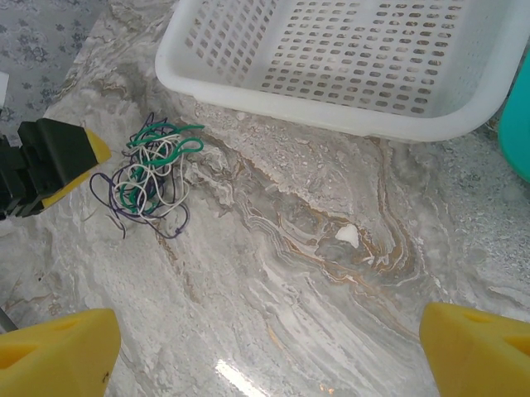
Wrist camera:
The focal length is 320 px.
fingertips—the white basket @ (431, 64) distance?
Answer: I estimate 295 millimeters.
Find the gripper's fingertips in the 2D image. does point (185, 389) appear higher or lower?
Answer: In the 2D image, point (185, 389) appears lower than the gripper's fingertips.
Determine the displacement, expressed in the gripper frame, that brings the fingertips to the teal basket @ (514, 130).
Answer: 124 millimeters right, 34 millimeters up and 91 millimeters forward.
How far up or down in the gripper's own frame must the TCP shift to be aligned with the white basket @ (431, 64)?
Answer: It's 59 millimeters up in the gripper's frame.
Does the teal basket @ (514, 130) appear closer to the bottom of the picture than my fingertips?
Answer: No.
